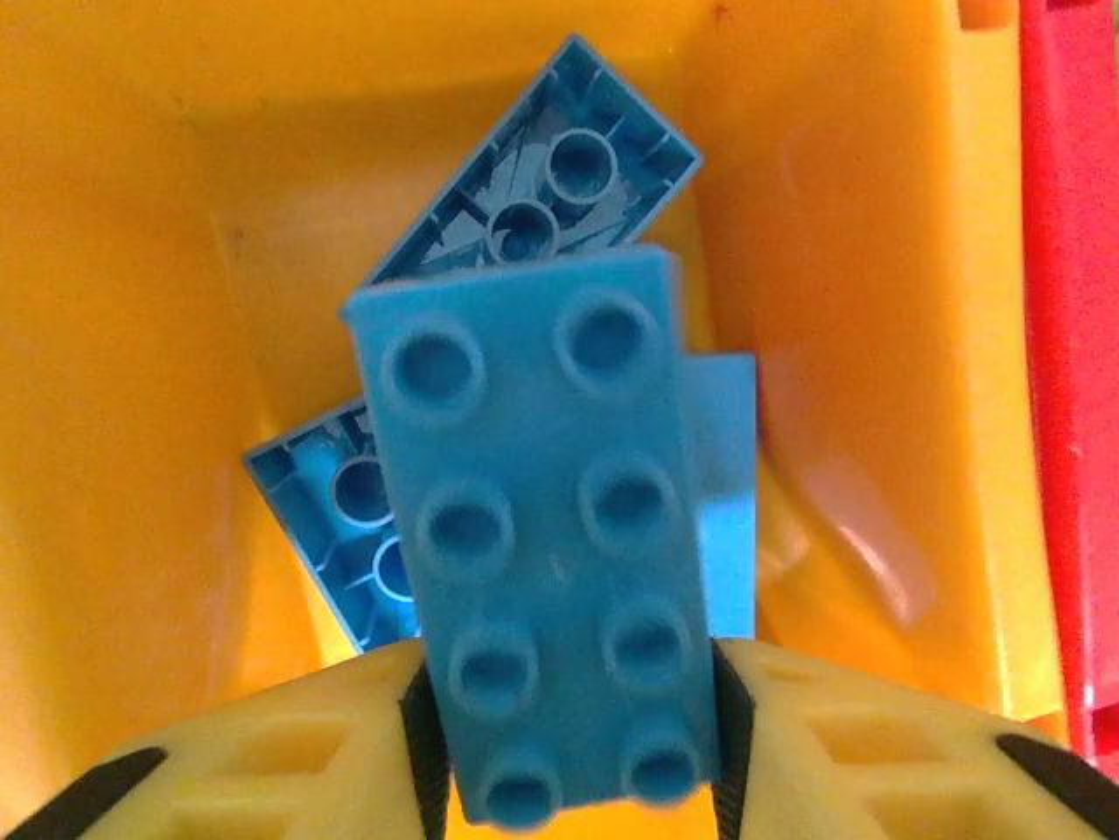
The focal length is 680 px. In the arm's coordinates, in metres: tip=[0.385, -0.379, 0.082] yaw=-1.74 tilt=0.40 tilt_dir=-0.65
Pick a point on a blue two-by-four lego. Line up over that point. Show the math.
Blue two-by-four lego: at (544, 527)
Going straight down, the gripper lands at: (578, 670)
Gap right in the picture ≈ -0.006 m
Gap up in the picture ≈ 0.025 m
Picture right, in the arm's axes = (cos(yaw), sin(yaw)) = (cos(-1.74), sin(-1.74)) = (-0.168, -0.986)
Picture up, in the arm's axes = (-sin(yaw), cos(yaw)) = (0.986, -0.168)
Move = gap right · picture right + gap up · picture up = -0.006 · (-0.168, -0.986) + 0.025 · (0.986, -0.168) = (0.026, 0.002) m
Goal = tip + move = (0.385, -0.379) + (0.026, 0.002) = (0.411, -0.377) m
Length of the move = √(0.026² + 0.002²) = 0.026 m
Lined up before moving (within 0.02 m)? 0.026 ≥ 0.02, so no
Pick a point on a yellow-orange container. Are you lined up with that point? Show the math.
Yellow-orange container: at (142, 263)
Going straight down, the gripper lands at: (578, 670)
Gap right in the picture ≈ -0.058 m
Gap up in the picture ≈ 0.057 m
Picture right, in the arm's axes = (cos(yaw), sin(yaw)) = (cos(-1.74), sin(-1.74)) = (-0.168, -0.986)
Picture up, in the arm's axes = (-sin(yaw), cos(yaw)) = (0.986, -0.168)
Move = gap right · picture right + gap up · picture up = -0.058 · (-0.168, -0.986) + 0.057 · (0.986, -0.168) = (0.066, 0.048) m
Goal = tip + move = (0.385, -0.379) + (0.066, 0.048) = (0.451, -0.331) m
Length of the move = √(0.066² + 0.048²) = 0.082 m
Lined up (within 0.02 m)? 0.082 ≥ 0.02, so no
